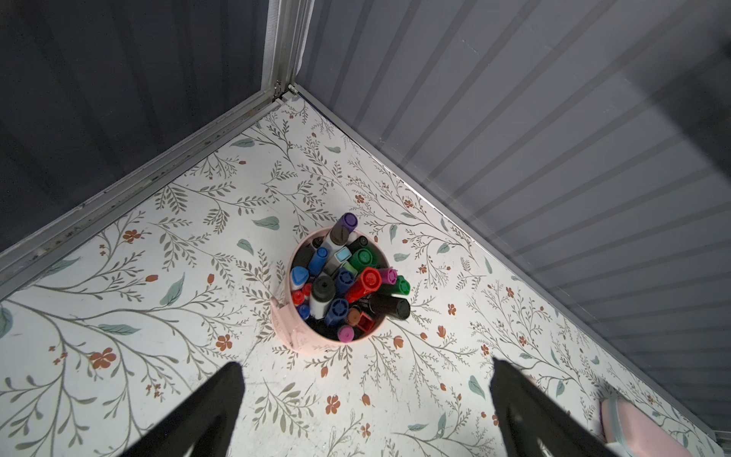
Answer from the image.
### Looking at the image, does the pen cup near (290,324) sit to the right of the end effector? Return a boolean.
False

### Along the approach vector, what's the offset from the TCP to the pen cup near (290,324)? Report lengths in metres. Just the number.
0.086

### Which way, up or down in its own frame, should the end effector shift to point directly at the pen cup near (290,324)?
down

